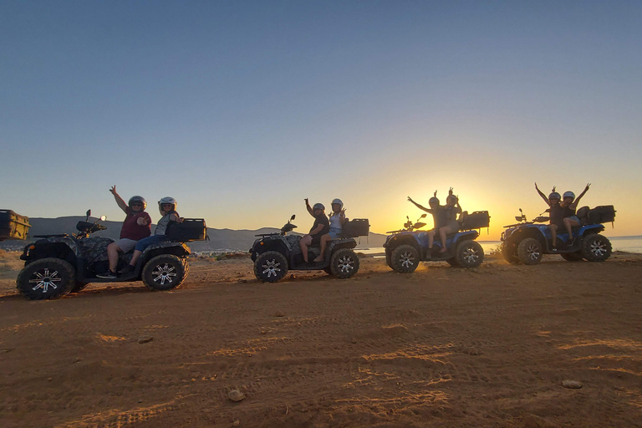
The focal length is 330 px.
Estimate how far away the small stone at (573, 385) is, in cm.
248.0
